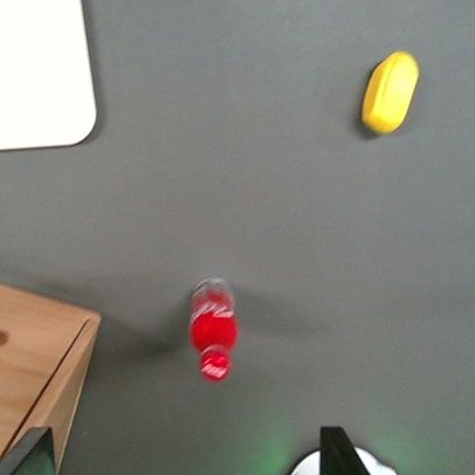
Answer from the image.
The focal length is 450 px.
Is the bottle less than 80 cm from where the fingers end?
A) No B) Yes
B)
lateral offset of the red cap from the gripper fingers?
right: 1.1 cm
